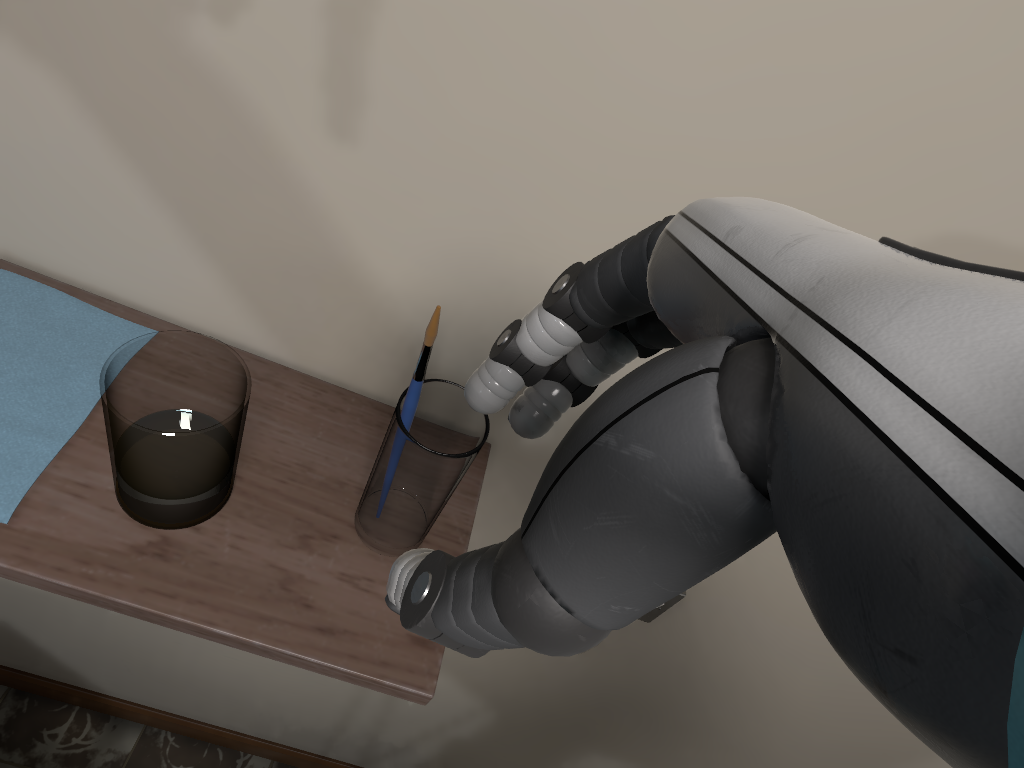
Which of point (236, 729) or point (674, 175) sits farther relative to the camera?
point (236, 729)

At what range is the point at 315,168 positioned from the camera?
45.8 centimetres

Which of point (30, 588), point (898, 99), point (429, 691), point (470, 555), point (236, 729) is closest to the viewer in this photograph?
point (470, 555)

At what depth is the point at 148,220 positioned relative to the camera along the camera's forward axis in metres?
0.512

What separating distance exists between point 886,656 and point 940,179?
433 millimetres

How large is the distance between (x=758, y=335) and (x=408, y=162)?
1.298 ft

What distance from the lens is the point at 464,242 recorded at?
482 mm

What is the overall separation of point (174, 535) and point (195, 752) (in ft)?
4.487

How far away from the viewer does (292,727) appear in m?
1.393

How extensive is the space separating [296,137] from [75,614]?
1072 millimetres

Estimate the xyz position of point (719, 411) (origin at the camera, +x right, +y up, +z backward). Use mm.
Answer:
(26, -3, -82)

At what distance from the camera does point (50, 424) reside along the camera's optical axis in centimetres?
48.5

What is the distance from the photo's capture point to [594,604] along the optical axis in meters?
0.096

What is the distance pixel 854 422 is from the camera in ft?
0.211

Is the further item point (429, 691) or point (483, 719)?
point (483, 719)

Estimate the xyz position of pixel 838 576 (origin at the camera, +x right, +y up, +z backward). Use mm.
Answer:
(33, -19, -66)

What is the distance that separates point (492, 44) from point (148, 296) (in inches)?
14.87

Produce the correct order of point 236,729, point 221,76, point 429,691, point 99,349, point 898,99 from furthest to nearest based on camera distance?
point 236,729
point 99,349
point 429,691
point 221,76
point 898,99

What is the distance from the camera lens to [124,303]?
58.1 cm

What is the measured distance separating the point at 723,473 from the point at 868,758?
1.242 metres

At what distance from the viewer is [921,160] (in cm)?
39.3

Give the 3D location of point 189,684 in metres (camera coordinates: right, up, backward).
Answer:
(-0.639, -0.595, -1.297)

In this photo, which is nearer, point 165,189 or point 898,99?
point 898,99
